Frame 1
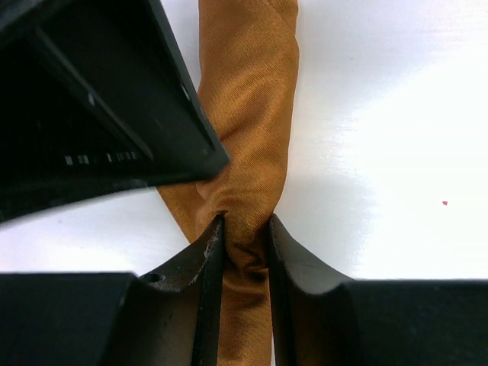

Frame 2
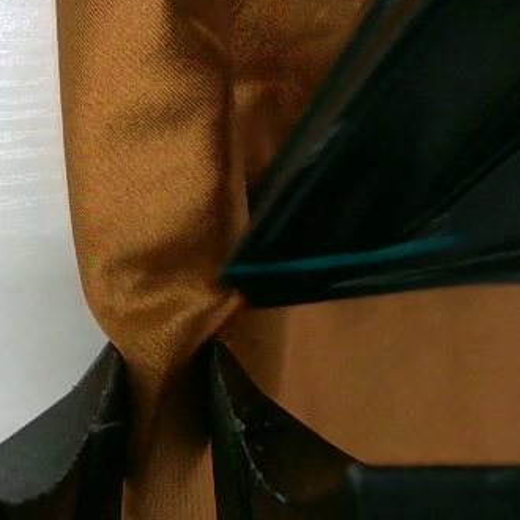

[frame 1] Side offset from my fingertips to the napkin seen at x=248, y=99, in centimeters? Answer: 0.2 right
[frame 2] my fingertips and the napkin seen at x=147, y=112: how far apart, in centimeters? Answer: 5.8
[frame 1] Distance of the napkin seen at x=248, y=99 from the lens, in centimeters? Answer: 13.1
